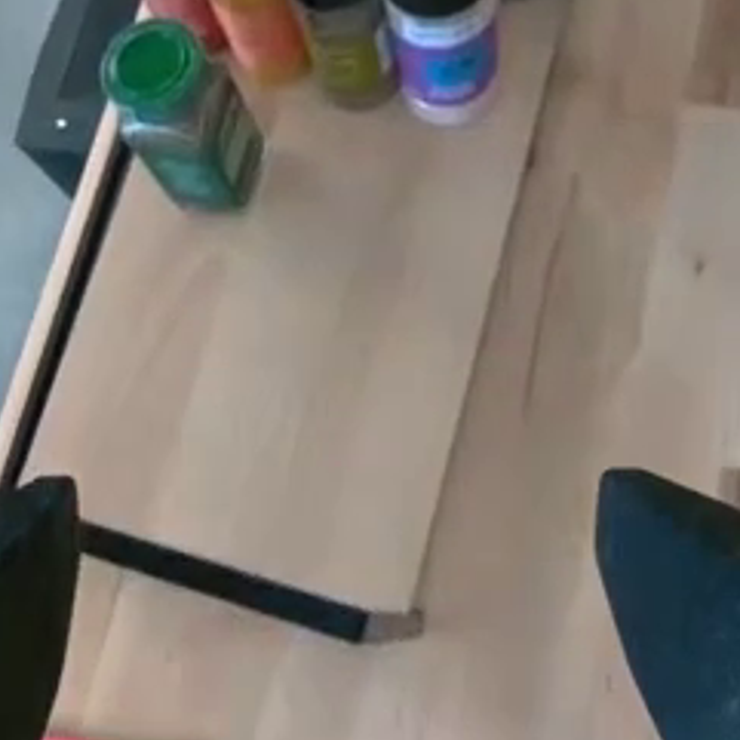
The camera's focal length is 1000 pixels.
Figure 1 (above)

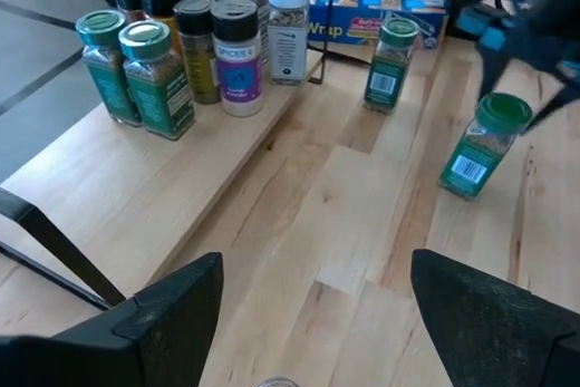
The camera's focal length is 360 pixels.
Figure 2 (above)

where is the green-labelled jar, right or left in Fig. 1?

Left

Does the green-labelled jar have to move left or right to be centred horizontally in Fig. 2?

Left

